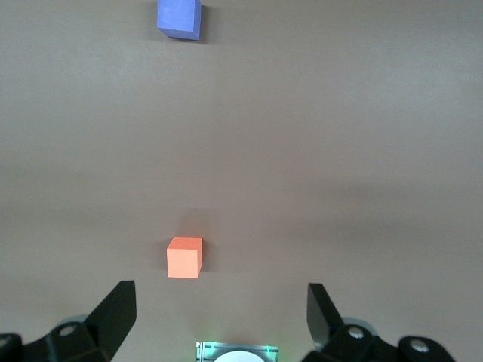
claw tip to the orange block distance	16.9 inches.
